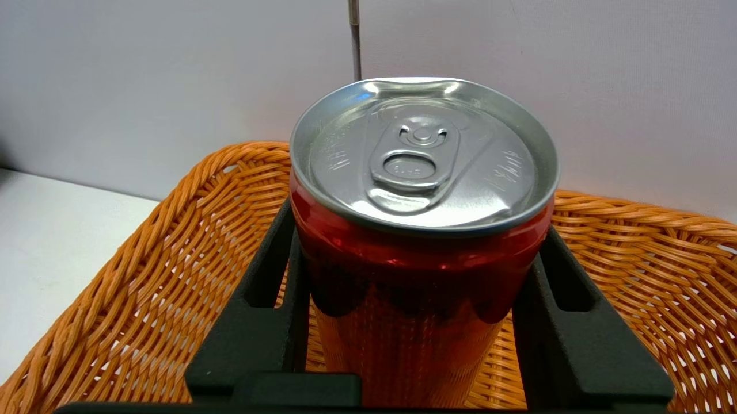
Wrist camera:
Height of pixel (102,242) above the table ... 0.0 cm
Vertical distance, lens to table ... 22.9 cm
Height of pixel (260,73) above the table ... 13.5 cm
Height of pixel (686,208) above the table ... 9.0 cm
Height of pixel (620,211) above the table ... 9.3 cm
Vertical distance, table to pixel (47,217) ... 0.0 cm
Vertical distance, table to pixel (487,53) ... 15.8 cm
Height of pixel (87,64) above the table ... 12.6 cm
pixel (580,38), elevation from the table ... 16.7 cm
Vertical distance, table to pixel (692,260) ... 7.8 cm
